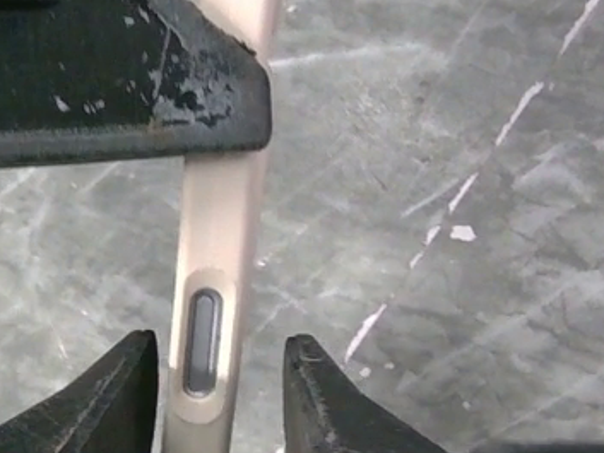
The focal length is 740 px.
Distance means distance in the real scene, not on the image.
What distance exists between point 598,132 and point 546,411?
0.322 feet

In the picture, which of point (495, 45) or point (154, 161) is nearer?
point (495, 45)

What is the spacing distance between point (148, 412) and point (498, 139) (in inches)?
7.58

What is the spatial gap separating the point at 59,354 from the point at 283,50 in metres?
0.16

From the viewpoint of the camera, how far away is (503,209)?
268mm

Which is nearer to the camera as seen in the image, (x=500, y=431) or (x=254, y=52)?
(x=254, y=52)

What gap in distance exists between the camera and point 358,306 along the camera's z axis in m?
0.27

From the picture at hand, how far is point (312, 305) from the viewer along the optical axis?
0.909ft

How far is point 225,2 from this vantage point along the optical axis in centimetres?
11.4

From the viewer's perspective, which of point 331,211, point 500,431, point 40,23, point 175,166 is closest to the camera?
point 40,23

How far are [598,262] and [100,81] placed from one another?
19.6 cm

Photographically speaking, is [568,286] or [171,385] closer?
[171,385]

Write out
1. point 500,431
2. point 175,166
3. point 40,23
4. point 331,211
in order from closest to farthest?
point 40,23, point 500,431, point 331,211, point 175,166

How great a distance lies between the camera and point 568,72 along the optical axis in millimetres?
277

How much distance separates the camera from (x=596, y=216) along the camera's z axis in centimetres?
25.8

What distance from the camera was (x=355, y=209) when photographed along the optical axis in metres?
0.28

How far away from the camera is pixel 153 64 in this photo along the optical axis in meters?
0.11

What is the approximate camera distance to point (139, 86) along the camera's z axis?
0.11 metres

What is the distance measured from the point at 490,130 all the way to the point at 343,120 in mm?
56

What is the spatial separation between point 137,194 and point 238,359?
0.20 metres

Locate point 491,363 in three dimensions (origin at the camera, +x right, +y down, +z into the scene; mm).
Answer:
(63, 46, 252)

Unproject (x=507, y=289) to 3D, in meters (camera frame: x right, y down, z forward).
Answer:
(0.070, 0.022, 0.258)

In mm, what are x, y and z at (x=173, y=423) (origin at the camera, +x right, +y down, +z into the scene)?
(-22, 33, 123)
